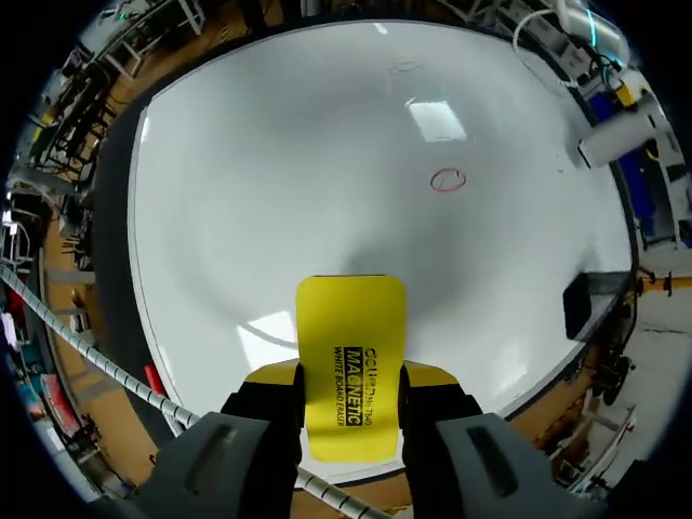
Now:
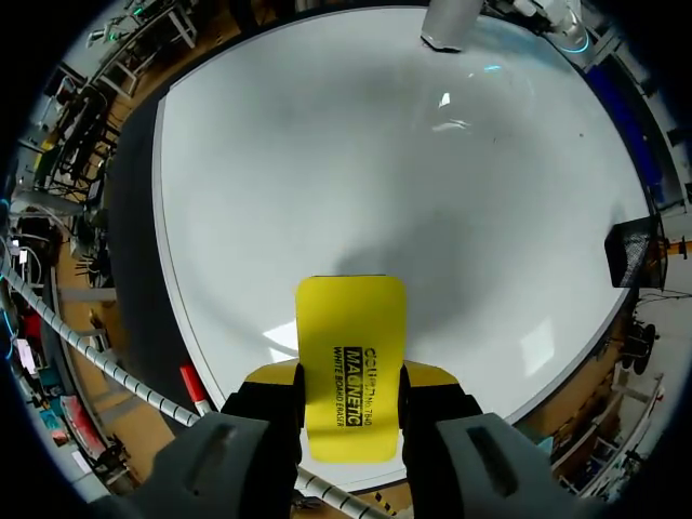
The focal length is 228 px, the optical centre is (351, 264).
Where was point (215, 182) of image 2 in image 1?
[175, 212]
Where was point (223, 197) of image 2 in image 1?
[179, 228]
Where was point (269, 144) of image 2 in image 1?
[219, 182]
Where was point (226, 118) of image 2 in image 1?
[190, 146]
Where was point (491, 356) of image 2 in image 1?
hidden
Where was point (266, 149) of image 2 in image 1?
[216, 187]
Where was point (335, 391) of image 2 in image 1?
moved
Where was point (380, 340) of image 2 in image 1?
moved
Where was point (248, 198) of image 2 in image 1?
[198, 233]
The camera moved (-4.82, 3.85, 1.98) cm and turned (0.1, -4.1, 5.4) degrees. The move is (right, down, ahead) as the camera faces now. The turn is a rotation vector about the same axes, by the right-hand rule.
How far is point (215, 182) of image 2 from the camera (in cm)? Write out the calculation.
In image 1: (175, 212)
Lens distortion: too large to triangulate
Estimated depth ≈ 17.0 cm
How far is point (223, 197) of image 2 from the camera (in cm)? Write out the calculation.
In image 1: (179, 228)
Lens distortion: too large to triangulate
Estimated depth ≈ 16.8 cm
